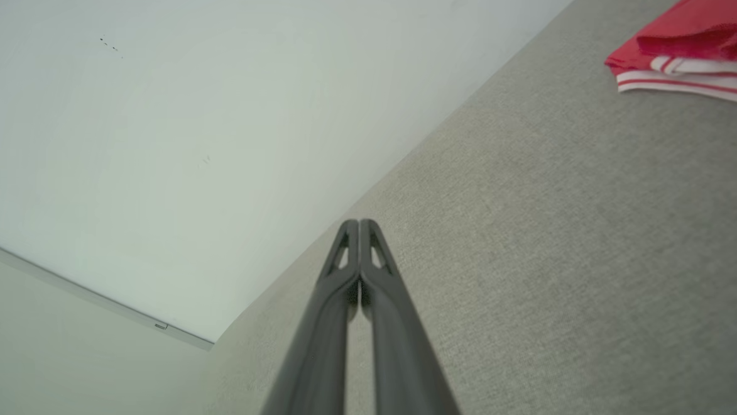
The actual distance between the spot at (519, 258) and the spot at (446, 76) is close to 46.6 cm.
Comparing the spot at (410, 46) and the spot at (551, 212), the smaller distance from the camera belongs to the spot at (551, 212).
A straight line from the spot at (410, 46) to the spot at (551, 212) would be 45.1 cm long.
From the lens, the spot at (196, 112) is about 60.9 cm away.
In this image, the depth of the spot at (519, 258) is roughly 20.4 cm.
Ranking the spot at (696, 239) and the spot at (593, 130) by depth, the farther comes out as the spot at (593, 130).
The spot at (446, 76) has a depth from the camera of 57.7 cm.
